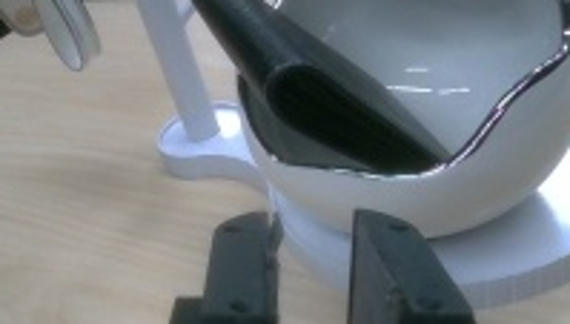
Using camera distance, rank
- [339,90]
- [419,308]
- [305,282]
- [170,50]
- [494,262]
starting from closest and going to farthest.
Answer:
[419,308], [339,90], [494,262], [305,282], [170,50]

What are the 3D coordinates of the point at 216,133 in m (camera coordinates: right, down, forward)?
(-0.040, -0.016, 0.359)

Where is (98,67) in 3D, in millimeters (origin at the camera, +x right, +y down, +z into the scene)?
(-153, -77, 512)

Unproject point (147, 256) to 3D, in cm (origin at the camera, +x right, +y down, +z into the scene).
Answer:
(-6.9, 4.8, 30.7)

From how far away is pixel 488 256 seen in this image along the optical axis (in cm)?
23.9

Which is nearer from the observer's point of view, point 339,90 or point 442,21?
point 339,90

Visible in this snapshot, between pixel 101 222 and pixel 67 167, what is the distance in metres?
0.074

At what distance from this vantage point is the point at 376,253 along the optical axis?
0.087 meters

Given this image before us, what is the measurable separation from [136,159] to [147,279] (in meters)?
0.112

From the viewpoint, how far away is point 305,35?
23.8cm

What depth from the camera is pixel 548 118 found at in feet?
0.666

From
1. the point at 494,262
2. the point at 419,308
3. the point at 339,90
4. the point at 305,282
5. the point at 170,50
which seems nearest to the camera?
the point at 419,308

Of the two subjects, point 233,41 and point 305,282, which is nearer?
point 233,41

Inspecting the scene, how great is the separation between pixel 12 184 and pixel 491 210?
0.302 meters

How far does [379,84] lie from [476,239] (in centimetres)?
8.1

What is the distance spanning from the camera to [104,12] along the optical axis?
614 millimetres

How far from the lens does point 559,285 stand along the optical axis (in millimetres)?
237

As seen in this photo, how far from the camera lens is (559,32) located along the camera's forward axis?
23.2 centimetres

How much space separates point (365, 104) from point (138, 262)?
0.530 feet

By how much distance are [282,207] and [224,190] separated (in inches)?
2.18

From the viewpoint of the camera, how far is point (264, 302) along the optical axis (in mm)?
76

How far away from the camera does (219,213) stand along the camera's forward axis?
32.2 cm

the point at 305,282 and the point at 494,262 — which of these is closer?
the point at 494,262
